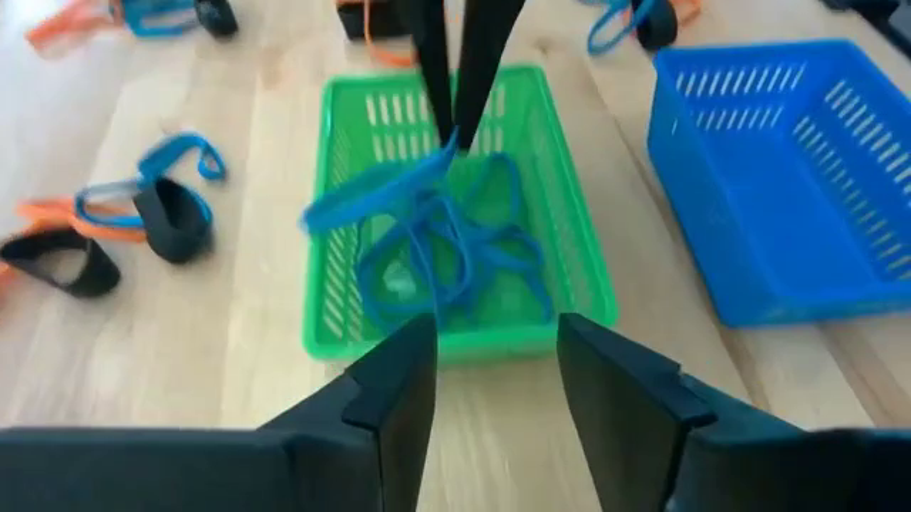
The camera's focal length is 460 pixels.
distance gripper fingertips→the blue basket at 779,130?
278 mm.
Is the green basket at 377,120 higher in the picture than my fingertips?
Yes.
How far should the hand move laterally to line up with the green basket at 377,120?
Left 55 mm.
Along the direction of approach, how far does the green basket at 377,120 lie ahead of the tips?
166 mm.
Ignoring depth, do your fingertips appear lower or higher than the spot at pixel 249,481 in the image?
Higher.
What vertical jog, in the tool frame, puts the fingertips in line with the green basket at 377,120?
Up 42 mm.
